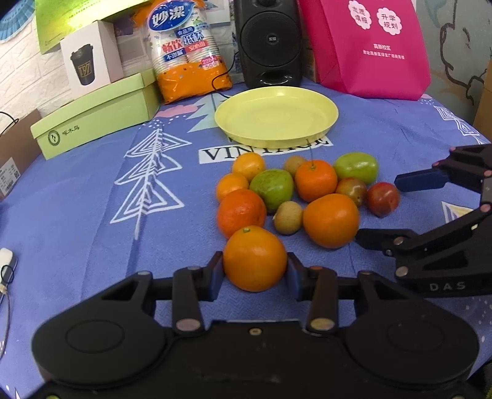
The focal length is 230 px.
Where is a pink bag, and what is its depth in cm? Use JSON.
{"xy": [368, 44], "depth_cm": 35.4}
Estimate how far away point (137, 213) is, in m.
0.223
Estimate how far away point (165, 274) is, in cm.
17.2
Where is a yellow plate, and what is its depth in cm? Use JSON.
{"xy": [275, 117], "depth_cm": 35.3}
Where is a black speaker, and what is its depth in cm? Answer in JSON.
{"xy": [269, 33], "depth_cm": 36.1}
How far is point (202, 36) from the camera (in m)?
0.382
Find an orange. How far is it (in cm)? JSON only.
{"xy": [255, 255], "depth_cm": 12.9}
